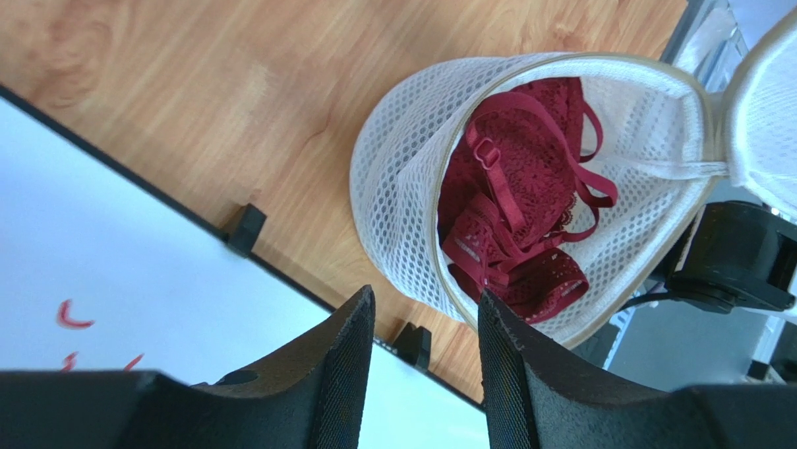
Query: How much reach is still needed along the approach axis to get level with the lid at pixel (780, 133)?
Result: 3.2in
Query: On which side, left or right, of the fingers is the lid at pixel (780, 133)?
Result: right
